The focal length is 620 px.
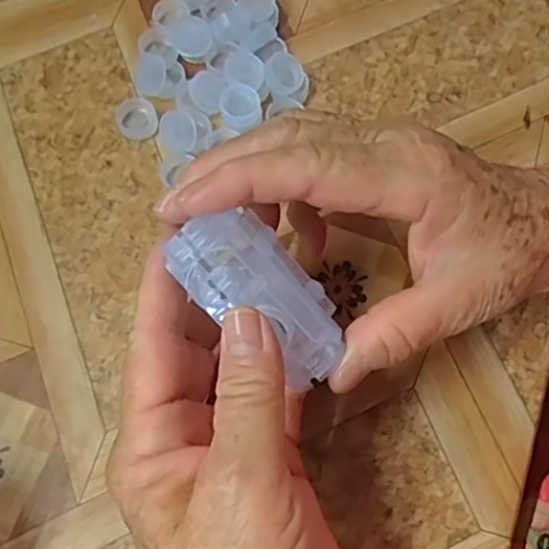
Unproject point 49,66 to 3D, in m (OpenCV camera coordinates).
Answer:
(-0.120, -0.111, 0.354)

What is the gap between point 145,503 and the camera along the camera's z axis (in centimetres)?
18.5

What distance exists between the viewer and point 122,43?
0.359 meters

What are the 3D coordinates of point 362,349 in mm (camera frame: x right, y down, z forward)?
(31, 27, 217)

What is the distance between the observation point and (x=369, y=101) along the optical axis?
340 mm

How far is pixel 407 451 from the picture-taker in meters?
0.263

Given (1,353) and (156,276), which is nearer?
(156,276)

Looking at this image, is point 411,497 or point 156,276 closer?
point 156,276

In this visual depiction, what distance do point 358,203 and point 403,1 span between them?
0.212 metres

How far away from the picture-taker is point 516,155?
0.325 m

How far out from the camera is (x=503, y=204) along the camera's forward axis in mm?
226

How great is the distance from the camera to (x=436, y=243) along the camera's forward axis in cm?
22.5

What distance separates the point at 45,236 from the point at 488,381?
0.724 ft

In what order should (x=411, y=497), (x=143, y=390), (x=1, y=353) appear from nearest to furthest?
(x=143, y=390)
(x=411, y=497)
(x=1, y=353)

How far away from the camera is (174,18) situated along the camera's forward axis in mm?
361

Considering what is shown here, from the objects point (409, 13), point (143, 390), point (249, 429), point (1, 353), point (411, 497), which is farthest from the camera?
point (409, 13)

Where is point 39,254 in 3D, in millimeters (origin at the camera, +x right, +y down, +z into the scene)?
(-112, -9, 307)

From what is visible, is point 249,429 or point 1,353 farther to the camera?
point 1,353

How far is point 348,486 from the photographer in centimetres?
25.7

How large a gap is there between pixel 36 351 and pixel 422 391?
17.6cm

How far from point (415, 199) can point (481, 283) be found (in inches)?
1.61

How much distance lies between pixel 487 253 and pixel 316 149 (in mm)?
73

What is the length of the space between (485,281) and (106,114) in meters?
0.218
